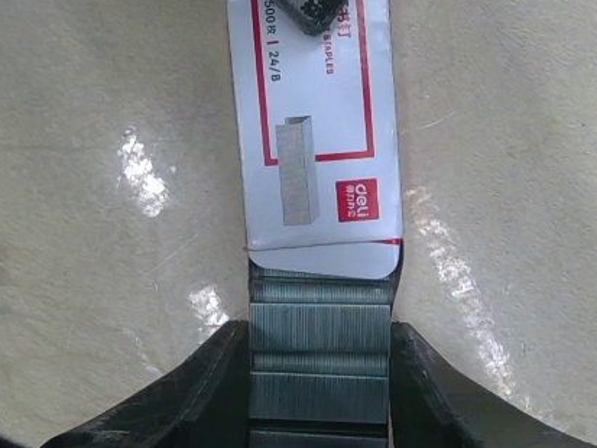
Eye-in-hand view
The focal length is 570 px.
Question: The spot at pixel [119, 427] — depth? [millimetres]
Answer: 79 mm

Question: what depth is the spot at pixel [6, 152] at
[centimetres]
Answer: 15.6 cm

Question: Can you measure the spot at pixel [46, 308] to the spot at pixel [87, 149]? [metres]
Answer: 0.044 m

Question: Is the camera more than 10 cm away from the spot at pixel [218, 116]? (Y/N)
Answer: Y

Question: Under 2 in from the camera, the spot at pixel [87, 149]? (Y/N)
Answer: N

